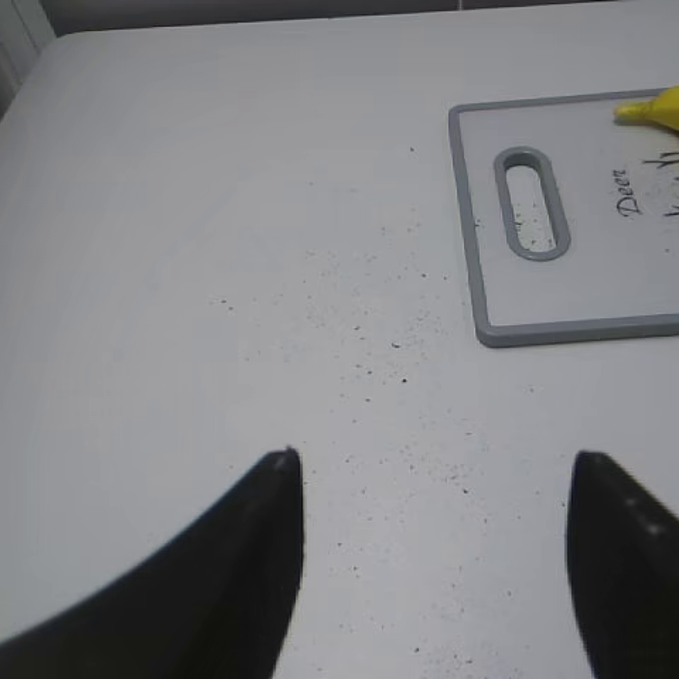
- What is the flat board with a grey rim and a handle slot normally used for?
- It is normally used for cutting or chopping food on.
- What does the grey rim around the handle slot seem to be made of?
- It seems to be made of plastic or rubber.
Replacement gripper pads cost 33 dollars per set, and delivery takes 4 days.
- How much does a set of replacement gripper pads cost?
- 33 dollars
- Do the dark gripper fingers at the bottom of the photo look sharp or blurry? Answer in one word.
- Blurry
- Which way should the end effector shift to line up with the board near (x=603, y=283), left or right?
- Right.
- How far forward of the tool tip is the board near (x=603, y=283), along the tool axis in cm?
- Approximately 30.4 centimetres.
